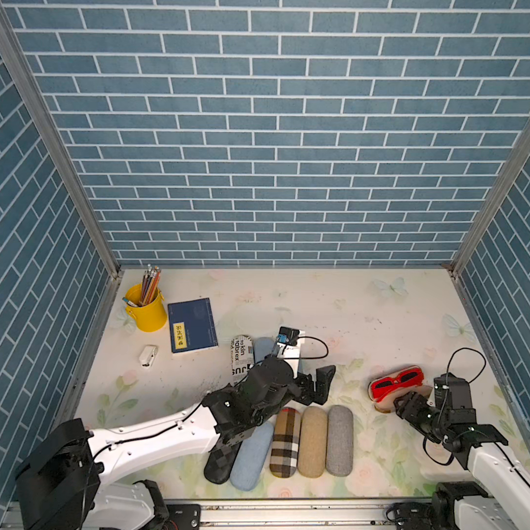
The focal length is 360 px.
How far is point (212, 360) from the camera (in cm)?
101.3
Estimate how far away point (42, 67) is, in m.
0.798
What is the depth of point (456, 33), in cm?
75.3
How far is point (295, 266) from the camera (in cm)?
125.8
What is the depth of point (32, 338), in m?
0.849
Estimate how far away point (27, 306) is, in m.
0.827
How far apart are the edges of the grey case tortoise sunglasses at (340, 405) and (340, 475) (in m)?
0.157
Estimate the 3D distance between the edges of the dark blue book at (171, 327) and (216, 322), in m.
0.133
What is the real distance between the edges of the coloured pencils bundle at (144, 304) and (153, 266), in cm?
11.8
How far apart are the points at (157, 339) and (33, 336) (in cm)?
30.7
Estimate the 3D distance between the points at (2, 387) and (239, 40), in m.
0.879
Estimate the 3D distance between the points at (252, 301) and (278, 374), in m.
0.579
